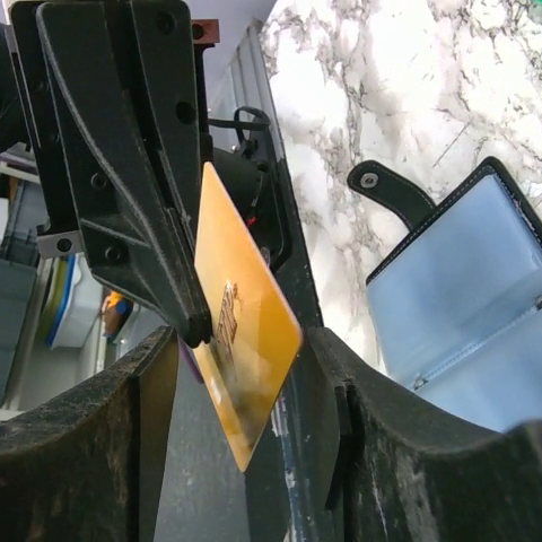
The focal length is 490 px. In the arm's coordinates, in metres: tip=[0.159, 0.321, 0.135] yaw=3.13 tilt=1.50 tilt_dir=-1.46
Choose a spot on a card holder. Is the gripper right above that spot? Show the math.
Card holder: at (501, 344)
Spot straight below the gripper: (242, 334)
Gap right in the picture ≈ 0.009 m
Gap up in the picture ≈ 0.017 m (as if seen from straight overhead; perspective puts the point's pixel below the landing spot)
Picture right, in the arm's axes = (cos(yaw), sin(yaw)) = (cos(3.13), sin(3.13)) = (-1.000, 0.012)
Picture up, in the arm's axes = (-sin(yaw), cos(yaw)) = (-0.012, -1.000)
Move = gap right · picture right + gap up · picture up = 0.009 · (-1.000, 0.012) + 0.017 · (-0.012, -1.000) = (-0.009, -0.017) m
Goal = tip + move = (0.159, 0.321) + (-0.009, -0.017) = (0.150, 0.304) m
Distance to move = √((-0.009)² + (-0.017)²) = 0.019 m
Lined up (within 0.02 m)? 0.019 < 0.02, so yes
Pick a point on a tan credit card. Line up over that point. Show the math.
Tan credit card: at (245, 360)
Spot straight below the gripper: (242, 334)
Gap right in the picture ≈ 0.018 m
Gap up in the picture ≈ -0.017 m
Picture right, in the arm's axes = (cos(yaw), sin(yaw)) = (cos(3.13), sin(3.13)) = (-1.000, 0.012)
Picture up, in the arm's axes = (-sin(yaw), cos(yaw)) = (-0.012, -1.000)
Move = gap right · picture right + gap up · picture up = 0.018 · (-1.000, 0.012) + (-0.017) · (-0.012, -1.000) = (-0.018, 0.017) m
Goal = tip + move = (0.159, 0.321) + (-0.018, 0.017) = (0.141, 0.338) m
Distance to move = √((-0.018)² + 0.017²) = 0.025 m
Lined up already (within 0.02 m)? 0.025 ≥ 0.02, so no
